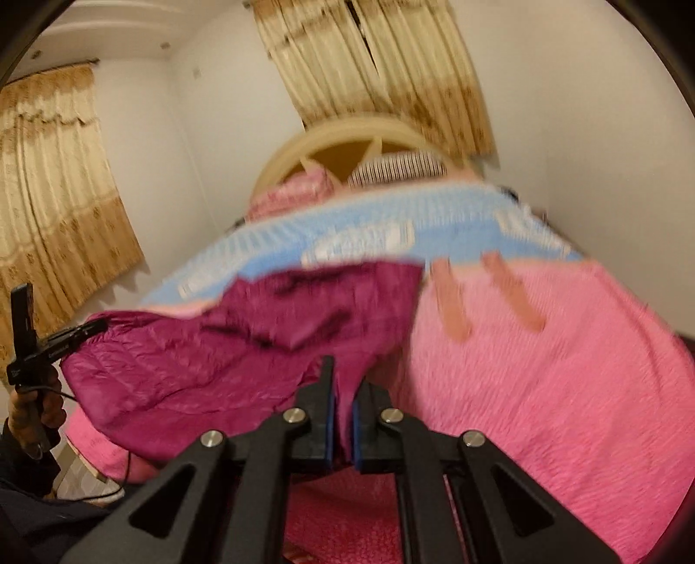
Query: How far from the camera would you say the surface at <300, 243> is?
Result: ~94 cm
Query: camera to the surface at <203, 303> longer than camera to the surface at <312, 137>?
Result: No
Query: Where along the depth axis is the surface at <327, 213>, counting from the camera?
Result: ~125 cm
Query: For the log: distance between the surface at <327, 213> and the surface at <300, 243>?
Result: ~38 cm
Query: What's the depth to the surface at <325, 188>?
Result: ~178 cm
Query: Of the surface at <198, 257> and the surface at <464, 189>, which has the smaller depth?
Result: The surface at <464, 189>
